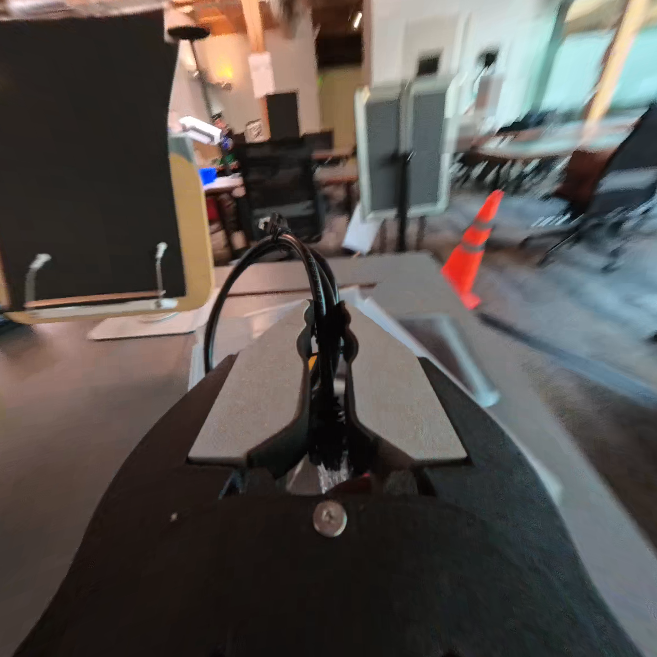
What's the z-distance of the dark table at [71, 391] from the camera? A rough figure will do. Approx. 410 millimeters.
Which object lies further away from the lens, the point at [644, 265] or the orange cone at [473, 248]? The point at [644, 265].
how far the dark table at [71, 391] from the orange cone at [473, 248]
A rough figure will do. Approx. 1653 millimeters.
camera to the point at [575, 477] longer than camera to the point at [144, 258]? No.
